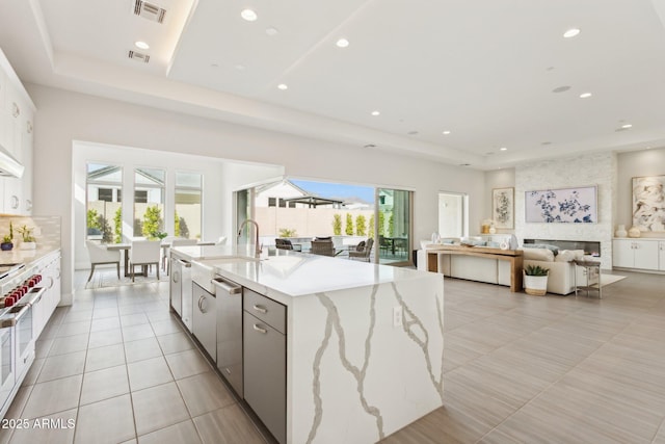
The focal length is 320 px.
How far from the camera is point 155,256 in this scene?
6.52m

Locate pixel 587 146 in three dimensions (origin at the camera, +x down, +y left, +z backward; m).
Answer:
(-1.92, -6.47, -8.18)

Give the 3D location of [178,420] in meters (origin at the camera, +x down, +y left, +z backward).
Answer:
(1.22, 0.95, -1.99)

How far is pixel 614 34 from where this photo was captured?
358cm

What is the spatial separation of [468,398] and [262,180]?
6.33 metres

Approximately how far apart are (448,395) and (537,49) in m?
4.02

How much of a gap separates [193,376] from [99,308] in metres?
2.89

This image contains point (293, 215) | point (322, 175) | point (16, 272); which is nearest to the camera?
point (16, 272)

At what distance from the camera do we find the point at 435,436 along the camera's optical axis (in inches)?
73.0

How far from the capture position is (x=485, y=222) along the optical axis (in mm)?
11102

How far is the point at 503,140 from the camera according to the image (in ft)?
27.1

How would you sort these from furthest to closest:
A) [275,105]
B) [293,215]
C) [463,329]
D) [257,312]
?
[293,215]
[275,105]
[463,329]
[257,312]

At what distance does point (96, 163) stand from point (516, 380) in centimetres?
1018

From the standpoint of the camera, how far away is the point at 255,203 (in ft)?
29.3

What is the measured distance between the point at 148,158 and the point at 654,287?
12221mm

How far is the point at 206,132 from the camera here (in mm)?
5832

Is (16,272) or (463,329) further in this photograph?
(463,329)

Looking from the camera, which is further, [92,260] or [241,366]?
[92,260]

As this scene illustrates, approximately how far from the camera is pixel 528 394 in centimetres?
228

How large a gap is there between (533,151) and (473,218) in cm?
277

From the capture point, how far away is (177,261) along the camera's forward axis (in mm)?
3764

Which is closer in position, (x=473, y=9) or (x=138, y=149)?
(x=473, y=9)

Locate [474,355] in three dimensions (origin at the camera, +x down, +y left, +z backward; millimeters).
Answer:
(1218, -1299, -2951)
